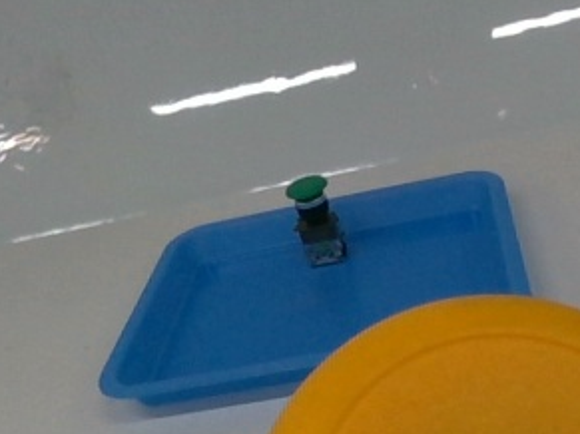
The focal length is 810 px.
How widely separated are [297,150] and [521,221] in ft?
1.086

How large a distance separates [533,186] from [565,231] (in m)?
0.102

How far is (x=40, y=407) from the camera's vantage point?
0.680 meters

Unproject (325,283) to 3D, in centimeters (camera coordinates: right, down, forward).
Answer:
(3.2, 6.0, 71.1)

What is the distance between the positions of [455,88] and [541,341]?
0.876 m

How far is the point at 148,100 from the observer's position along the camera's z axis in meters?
1.002

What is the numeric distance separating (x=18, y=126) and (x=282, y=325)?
0.533 meters

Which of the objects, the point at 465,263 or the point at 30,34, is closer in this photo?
the point at 465,263

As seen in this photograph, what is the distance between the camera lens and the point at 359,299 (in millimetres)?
672

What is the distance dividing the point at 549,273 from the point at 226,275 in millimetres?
312

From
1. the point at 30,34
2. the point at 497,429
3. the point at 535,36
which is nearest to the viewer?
the point at 497,429

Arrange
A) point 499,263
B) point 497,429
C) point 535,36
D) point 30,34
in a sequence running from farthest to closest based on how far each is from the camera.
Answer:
point 30,34, point 535,36, point 499,263, point 497,429

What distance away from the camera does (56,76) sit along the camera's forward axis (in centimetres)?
102.7

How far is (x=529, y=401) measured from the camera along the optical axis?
69mm

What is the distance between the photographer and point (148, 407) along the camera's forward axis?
0.632 m

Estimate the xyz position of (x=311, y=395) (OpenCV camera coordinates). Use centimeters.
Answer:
(0.2, 1.7, 7.3)

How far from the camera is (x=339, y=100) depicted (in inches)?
37.30

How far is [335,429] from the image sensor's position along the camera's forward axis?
2.80 inches

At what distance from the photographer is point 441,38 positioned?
0.915 m

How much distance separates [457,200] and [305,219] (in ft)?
0.483

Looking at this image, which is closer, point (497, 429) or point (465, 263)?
point (497, 429)

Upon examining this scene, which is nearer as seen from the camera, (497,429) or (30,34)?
(497,429)

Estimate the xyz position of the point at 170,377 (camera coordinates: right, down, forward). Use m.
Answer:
(-0.096, 0.131, 0.654)
